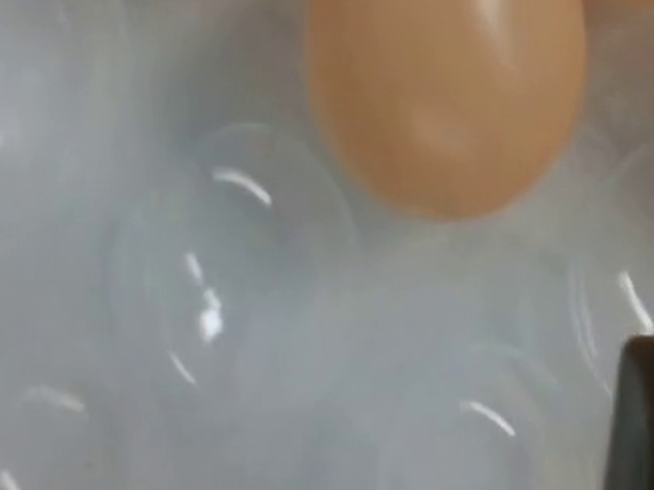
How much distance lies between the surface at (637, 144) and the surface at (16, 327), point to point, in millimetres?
120 millimetres
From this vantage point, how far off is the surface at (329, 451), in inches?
9.0 inches
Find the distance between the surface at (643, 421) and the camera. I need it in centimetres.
9.6 centimetres
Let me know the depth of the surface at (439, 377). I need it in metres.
0.225 metres
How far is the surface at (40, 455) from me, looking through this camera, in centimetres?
23.7 centimetres
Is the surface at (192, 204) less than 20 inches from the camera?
yes
